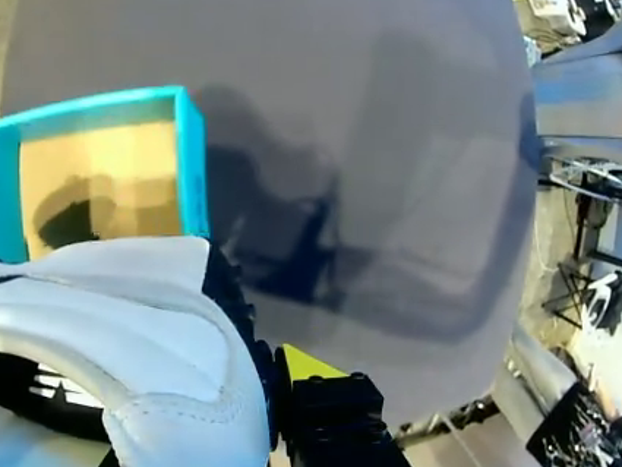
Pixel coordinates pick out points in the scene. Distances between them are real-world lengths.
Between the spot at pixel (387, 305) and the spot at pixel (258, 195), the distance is 0.266 metres.
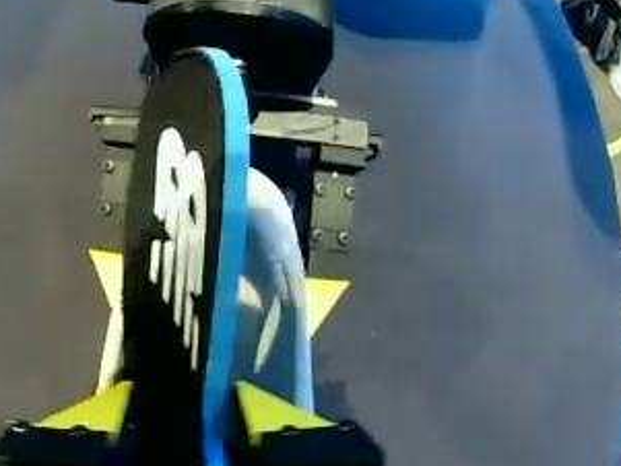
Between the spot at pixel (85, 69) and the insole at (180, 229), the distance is 0.221 metres.
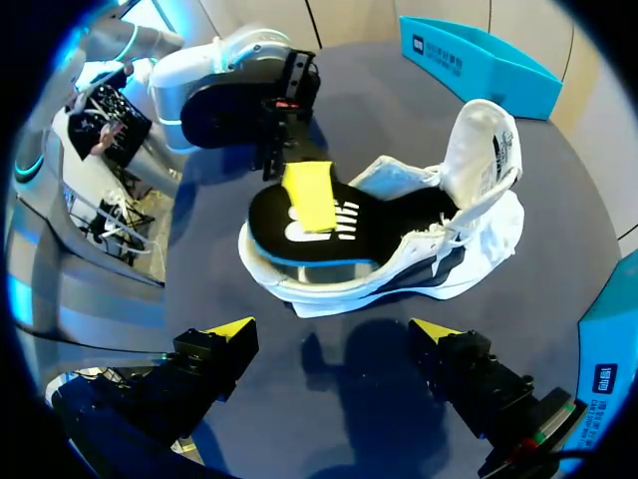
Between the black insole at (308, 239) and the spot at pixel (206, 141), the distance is 0.122 metres.
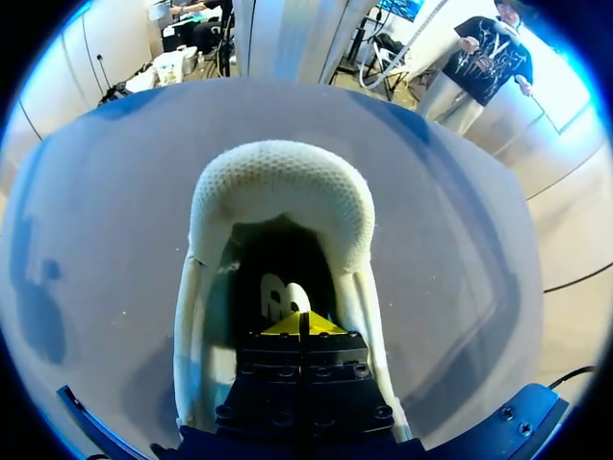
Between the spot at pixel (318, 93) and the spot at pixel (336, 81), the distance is 1.899 metres.
